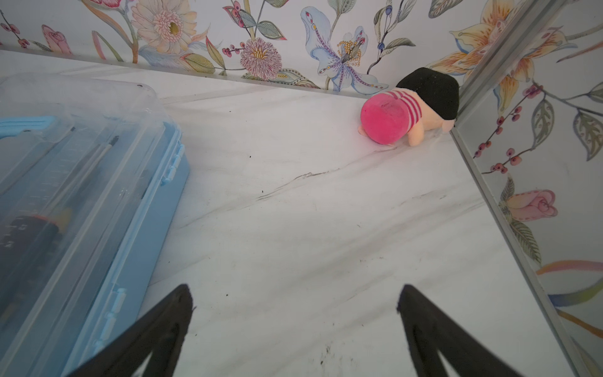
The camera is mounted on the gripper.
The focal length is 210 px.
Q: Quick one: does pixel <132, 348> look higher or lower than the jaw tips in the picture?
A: lower
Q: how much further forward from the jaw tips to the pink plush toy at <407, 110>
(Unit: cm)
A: 29.2 centimeters
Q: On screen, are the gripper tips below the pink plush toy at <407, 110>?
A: yes
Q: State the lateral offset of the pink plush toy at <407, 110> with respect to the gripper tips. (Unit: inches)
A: 7.5 inches right
